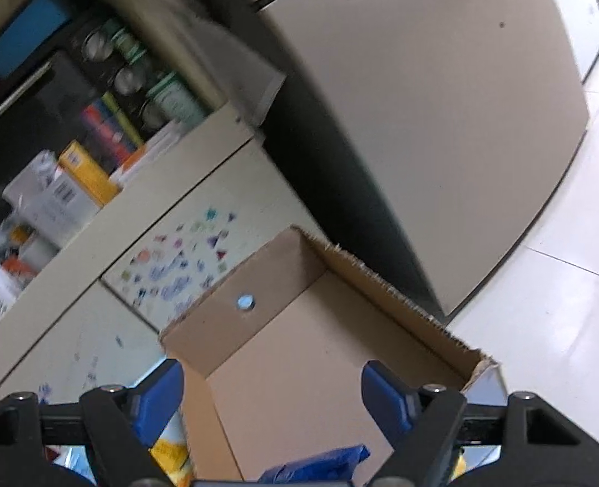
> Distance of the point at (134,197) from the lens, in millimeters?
~472 millimeters
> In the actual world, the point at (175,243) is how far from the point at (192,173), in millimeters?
~90 millimeters
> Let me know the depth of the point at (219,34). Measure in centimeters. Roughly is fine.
~50 centimeters
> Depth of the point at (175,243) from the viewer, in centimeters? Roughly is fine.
~51 centimeters
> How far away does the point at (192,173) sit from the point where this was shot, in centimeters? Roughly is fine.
~50 centimeters
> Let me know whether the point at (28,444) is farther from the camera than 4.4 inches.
No
